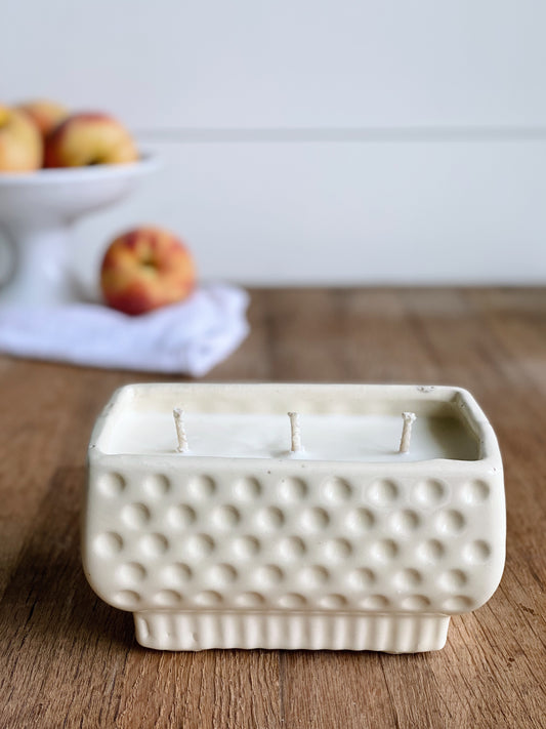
Which is at less depth: the fluted base near (291, 630) or the peach near (147, 271)? Answer in a sentence. -> The closer one is the fluted base.
how wide the peach near (147, 271) is? Answer in a sentence. -> I'd say 7.2 centimeters.
Longest side of the white candle wax near (279, 441) — how long? Tell me briefly. -> 14.3 centimeters, roughly.
Give the 3D distance separating the white candle wax near (279, 441) and the candle wick near (180, 430). Tell me briefly. -> About 4.0 centimeters apart.
How do the fluted base near (291, 630) and the white ceramic planter near (292, 526) compare in size? Which is bigger? Tell me briefly. -> Probably the white ceramic planter.
Find the distance between the candle wick near (180, 430) and the camera. Answer in a sentence. -> I'd estimate 46.2 centimeters.
Compute the real length of the candle wick near (180, 430). Tell me briefly. -> About 1.7 centimeters.
